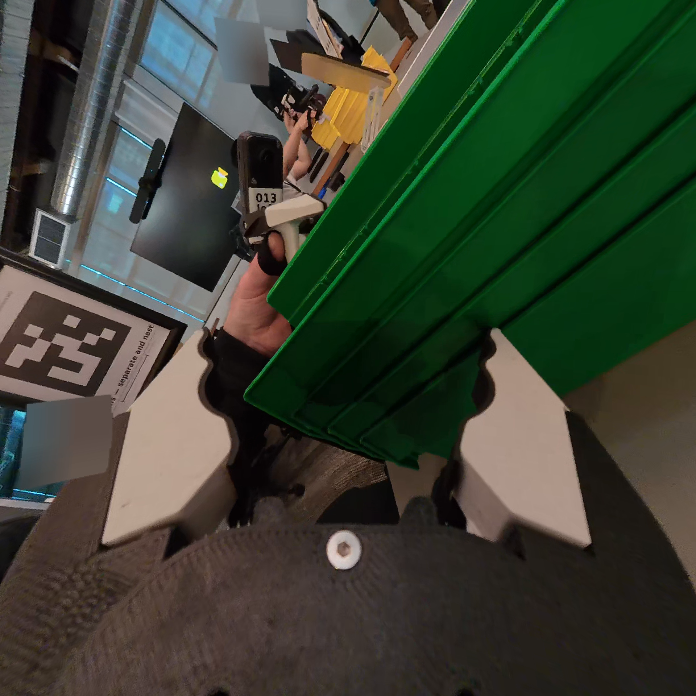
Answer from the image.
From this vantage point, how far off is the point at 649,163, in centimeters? roughly 10.0 cm
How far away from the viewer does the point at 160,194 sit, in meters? roughly 3.117 m
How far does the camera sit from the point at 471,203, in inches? roughly 4.1 in
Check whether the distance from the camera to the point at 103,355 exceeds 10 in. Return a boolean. true
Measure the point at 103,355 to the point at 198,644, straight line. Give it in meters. roughly 0.692 m
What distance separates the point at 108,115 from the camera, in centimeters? roughly 332.0 cm
